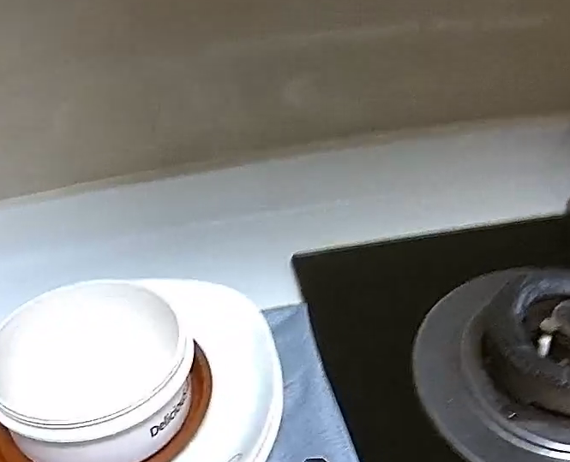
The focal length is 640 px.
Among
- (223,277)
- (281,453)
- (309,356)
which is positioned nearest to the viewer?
(281,453)

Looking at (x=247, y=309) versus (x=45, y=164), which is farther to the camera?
(x=45, y=164)

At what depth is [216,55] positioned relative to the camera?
0.52 m

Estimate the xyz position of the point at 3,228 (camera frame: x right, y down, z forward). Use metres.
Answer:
(-0.254, -0.006, 0.545)

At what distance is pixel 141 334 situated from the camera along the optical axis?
1.134 ft

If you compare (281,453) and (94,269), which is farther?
(94,269)

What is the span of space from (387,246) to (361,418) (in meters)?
0.18

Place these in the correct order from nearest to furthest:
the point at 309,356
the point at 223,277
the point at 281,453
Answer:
1. the point at 281,453
2. the point at 309,356
3. the point at 223,277

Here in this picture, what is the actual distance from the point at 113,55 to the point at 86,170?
109 mm

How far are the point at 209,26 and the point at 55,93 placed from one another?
14.3 cm

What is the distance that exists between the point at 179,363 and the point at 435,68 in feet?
1.19

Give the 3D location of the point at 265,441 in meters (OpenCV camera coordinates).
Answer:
(-0.008, 0.108, 0.321)

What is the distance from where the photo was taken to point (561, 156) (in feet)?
1.89

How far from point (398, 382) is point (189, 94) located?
0.986 feet

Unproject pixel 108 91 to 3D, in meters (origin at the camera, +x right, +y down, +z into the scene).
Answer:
(-0.145, -0.120, 0.524)

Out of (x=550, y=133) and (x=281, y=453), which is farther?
(x=550, y=133)

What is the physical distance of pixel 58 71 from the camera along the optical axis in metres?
0.51

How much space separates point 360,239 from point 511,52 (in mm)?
229

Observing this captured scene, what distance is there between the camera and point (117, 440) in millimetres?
295

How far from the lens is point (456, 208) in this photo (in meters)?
0.55

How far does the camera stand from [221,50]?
52.2 centimetres

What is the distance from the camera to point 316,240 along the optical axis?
1.727ft

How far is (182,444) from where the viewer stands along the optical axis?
322 millimetres
